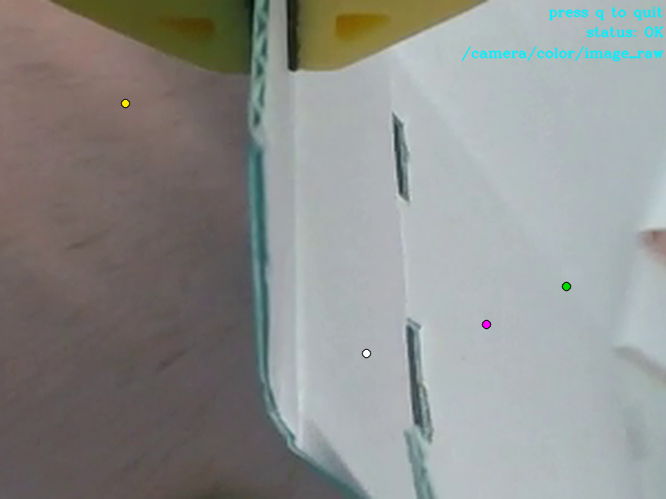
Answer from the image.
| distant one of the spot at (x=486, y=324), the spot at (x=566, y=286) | The spot at (x=566, y=286) |
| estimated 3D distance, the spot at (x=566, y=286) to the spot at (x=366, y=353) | 6.2 in |
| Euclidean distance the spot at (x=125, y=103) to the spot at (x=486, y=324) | 6.6 in |
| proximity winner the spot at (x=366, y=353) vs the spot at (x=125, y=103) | The spot at (x=366, y=353) |
